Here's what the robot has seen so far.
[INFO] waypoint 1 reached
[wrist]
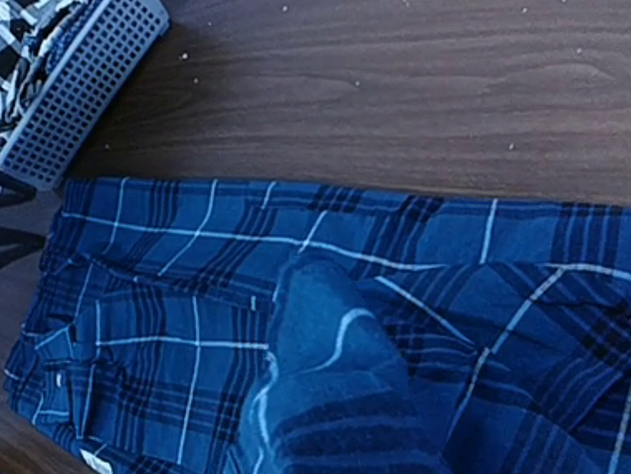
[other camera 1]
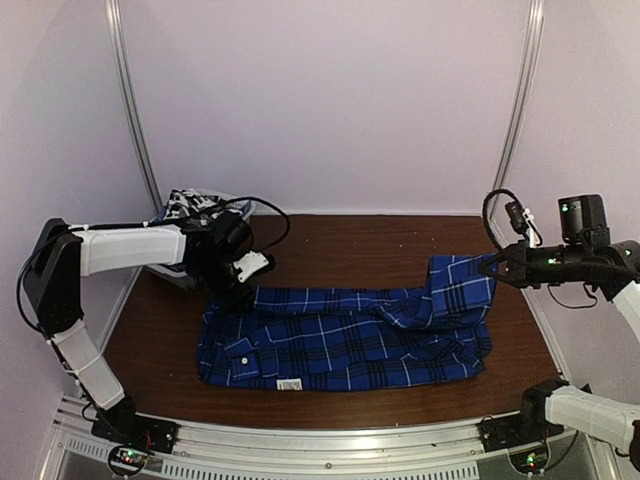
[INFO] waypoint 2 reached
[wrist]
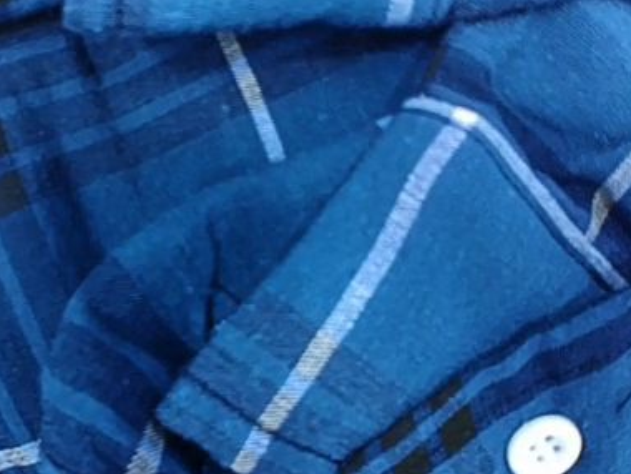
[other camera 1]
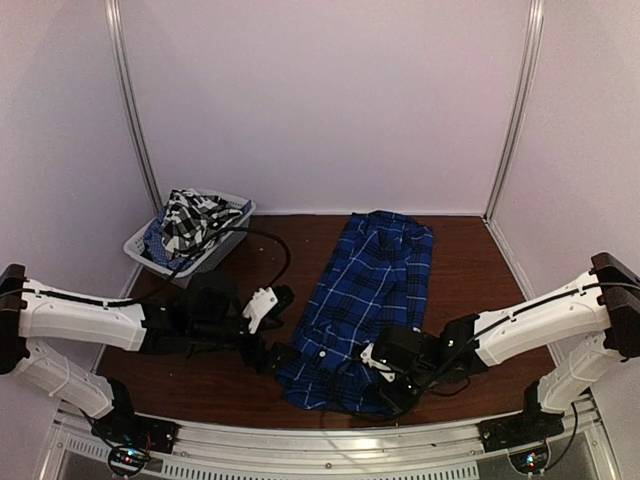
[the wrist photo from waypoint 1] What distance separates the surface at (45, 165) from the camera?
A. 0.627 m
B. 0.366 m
A.

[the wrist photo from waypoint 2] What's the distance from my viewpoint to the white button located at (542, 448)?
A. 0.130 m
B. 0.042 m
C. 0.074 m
C.

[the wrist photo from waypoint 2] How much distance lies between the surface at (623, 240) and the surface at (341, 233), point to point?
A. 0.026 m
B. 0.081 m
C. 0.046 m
C.

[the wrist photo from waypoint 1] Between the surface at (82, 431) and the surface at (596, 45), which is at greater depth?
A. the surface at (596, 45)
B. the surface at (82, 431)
B.

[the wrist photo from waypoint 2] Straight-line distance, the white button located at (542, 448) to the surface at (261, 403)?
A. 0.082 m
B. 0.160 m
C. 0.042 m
C.

